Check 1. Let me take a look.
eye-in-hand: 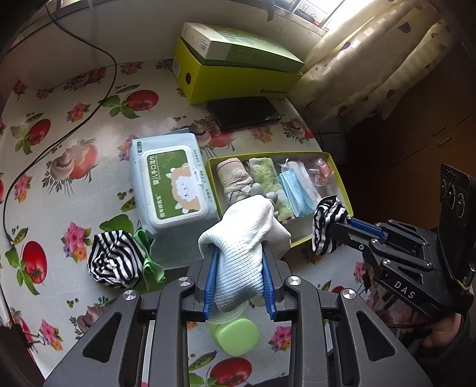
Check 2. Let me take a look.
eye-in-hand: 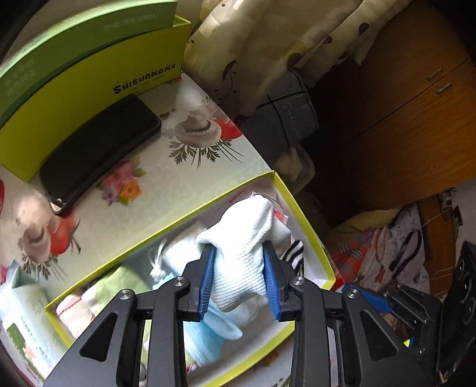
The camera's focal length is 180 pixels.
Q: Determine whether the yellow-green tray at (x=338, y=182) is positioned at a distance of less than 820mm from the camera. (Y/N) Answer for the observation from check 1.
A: Y.
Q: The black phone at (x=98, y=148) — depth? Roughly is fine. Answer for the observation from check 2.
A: 153mm.
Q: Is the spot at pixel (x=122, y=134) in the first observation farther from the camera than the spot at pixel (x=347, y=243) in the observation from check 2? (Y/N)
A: N.
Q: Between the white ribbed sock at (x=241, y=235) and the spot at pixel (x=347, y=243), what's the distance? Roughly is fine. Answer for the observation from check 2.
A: 831mm.
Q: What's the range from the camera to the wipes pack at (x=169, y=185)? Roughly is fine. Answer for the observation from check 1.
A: 190mm.
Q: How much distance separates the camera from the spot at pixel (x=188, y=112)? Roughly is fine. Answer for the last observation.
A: 212mm.
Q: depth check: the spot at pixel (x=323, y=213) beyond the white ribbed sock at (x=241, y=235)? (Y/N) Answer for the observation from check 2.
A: Y.
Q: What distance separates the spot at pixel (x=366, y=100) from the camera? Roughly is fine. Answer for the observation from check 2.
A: 509mm.
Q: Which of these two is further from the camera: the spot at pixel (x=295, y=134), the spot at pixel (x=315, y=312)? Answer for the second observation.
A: The spot at pixel (x=295, y=134).
